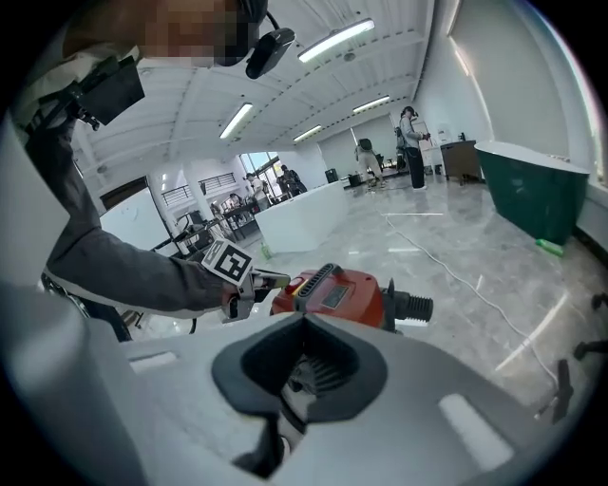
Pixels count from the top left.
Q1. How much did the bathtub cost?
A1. I can't tell the bathtub's price from the photo.

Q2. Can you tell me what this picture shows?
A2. It shows a fisheye view of a bright indoor room, with a red device with a dark ribbed nozzle just beyond the gripper, a green bathtub on the right and several people in the background.

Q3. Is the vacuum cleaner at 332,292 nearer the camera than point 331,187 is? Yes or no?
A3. yes

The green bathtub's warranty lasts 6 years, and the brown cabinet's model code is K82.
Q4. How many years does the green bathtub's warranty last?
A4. The green bathtub's warranty lasts 6 years.

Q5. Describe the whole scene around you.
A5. You are in a large, bright room with a shiny tiled floor and long ceiling lights. Close to you is a red device with a person's arm reaching towards it, and a green tub with a white inside stands to the right. Further back are a white counter, a brown cabinet and several people.

